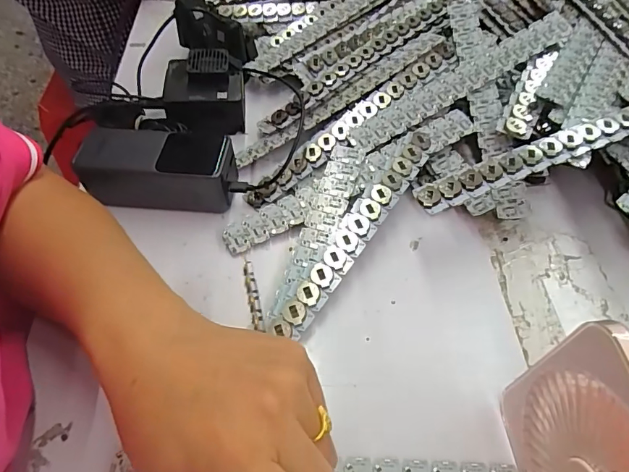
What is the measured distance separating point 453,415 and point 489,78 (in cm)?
31.4

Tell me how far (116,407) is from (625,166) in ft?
1.346

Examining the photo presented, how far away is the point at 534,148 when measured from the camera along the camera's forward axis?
1.143 feet

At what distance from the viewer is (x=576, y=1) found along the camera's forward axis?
47.0 cm

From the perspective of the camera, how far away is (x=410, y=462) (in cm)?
27.5

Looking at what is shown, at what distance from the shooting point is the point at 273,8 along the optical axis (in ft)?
1.791

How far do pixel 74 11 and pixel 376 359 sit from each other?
732mm

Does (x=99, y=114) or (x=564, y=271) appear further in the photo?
(x=99, y=114)

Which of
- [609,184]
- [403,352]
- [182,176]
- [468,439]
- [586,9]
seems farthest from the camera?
[586,9]

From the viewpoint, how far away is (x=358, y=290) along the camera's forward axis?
1.127 feet

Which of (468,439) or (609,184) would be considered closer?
(468,439)

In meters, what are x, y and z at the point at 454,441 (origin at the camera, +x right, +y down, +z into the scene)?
(0.092, 0.135, 0.284)

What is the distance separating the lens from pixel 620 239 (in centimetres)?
38.0

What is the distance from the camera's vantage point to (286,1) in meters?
0.553

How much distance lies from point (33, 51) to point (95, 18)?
1.610 m

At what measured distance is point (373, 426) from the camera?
0.289 meters

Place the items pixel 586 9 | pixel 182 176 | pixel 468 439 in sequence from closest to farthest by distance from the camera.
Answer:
1. pixel 468 439
2. pixel 182 176
3. pixel 586 9

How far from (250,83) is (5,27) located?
224.6cm

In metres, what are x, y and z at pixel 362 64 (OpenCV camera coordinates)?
(0.050, -0.181, 0.457)

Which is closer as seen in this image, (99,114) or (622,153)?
(622,153)

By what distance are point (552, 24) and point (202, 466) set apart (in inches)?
19.20

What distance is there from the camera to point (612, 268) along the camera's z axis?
1.196 ft

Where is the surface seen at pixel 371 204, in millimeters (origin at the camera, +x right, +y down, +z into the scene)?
(48, -27, 367)
